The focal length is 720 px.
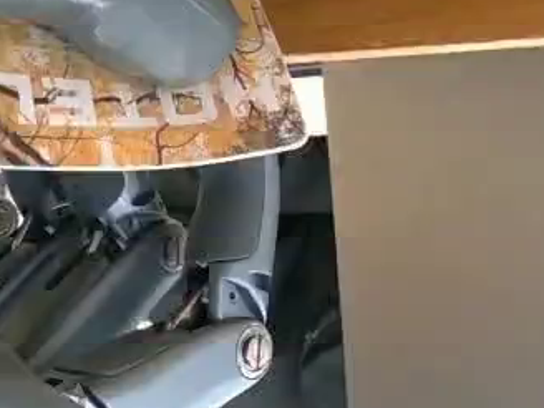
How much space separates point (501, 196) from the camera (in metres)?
0.34

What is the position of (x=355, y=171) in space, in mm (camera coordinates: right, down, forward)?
(39, -16, 351)

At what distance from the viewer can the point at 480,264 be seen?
329mm

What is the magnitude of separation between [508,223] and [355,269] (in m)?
0.07

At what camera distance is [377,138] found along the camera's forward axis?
1.176 ft

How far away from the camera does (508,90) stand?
0.37 meters

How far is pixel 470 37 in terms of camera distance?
156 millimetres

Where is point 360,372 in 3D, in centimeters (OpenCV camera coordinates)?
(3.7, 7.2, 31.1)

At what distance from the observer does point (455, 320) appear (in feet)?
1.05

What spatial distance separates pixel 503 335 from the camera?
31.5cm

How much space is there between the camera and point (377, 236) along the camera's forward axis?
0.34 meters

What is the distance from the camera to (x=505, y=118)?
35.9 cm

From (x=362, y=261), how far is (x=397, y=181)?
0.04 m

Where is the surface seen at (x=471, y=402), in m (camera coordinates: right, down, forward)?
(0.081, 0.081, 0.304)
